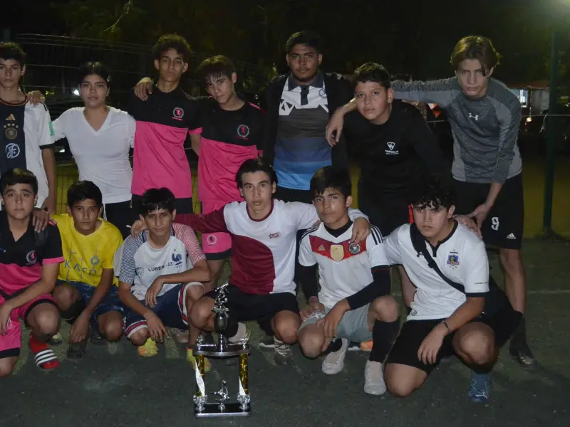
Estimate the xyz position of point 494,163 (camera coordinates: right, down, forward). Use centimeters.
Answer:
(139, -33, 526)

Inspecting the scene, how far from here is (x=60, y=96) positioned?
33.7 ft

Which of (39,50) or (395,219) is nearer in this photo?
(395,219)

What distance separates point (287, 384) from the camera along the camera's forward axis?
4.83 m

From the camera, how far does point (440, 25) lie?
2561cm

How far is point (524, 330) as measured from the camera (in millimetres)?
5221

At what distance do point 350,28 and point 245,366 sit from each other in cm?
2199

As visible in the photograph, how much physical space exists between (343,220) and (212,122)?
58.9 inches

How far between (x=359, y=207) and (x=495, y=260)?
118 inches

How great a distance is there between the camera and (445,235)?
14.9 feet

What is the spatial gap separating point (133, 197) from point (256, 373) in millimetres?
1829

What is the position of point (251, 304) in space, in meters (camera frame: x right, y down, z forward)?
(-0.23, 0.61, 5.18)

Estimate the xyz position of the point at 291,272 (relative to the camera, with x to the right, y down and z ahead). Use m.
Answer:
(0.04, 0.40, 5.27)

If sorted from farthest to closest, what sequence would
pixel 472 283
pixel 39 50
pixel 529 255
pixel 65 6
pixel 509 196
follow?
pixel 65 6
pixel 39 50
pixel 529 255
pixel 509 196
pixel 472 283

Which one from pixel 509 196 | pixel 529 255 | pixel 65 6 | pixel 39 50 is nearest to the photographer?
pixel 509 196

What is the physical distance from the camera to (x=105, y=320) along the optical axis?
526cm

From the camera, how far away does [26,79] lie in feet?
33.5

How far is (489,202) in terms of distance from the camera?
17.1 feet

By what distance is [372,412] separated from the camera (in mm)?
4429

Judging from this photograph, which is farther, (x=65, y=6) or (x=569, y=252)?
(x=65, y=6)

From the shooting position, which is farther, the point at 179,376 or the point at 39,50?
the point at 39,50

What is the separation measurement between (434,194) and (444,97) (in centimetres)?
110

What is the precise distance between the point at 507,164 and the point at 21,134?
3460 mm
